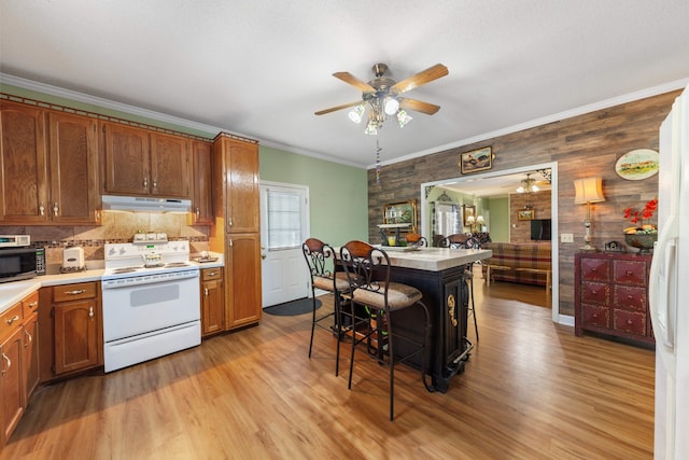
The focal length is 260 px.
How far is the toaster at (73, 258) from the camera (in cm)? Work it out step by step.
Opposite edges: (73, 246), (73, 271)
Real size ≈ 23.8 cm
Apparent size = 271 - 246 = 25 px
Depth = focal length · real size / apparent size = 260 · 23.8 / 25 = 247.5 cm
